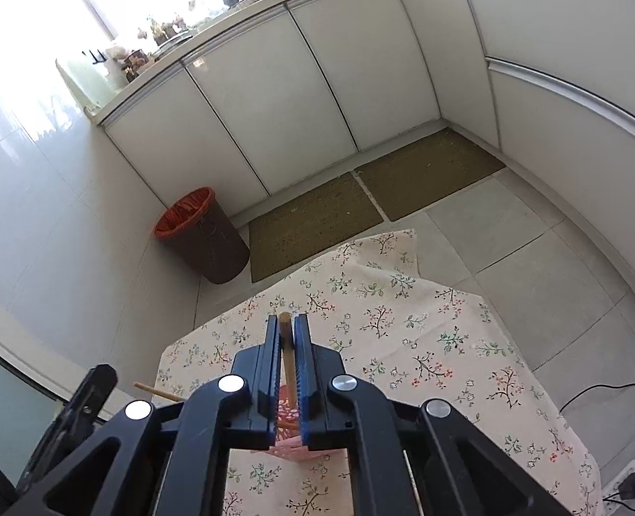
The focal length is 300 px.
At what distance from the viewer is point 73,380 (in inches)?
14.07

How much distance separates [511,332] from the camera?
0.553 metres

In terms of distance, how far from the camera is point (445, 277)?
724mm

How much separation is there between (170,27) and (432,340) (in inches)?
67.44

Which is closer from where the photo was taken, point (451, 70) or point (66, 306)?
point (66, 306)

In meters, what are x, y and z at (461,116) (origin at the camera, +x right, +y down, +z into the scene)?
(0.550, -0.517, 0.933)

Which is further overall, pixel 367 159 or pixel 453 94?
pixel 367 159

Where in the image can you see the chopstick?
[287, 354]

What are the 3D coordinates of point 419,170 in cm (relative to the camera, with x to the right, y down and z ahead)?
(38.9, -32.5, 104.9)

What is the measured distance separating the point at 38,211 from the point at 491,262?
3.811ft

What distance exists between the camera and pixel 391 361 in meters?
0.382

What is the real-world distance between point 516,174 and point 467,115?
0.890 feet

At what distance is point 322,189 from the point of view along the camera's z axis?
4.040 feet

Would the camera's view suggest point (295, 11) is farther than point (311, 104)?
No

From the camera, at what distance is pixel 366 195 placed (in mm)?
1080

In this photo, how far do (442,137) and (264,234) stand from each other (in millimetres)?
865

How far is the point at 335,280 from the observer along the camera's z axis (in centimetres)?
51.0

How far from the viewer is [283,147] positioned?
42.12 inches
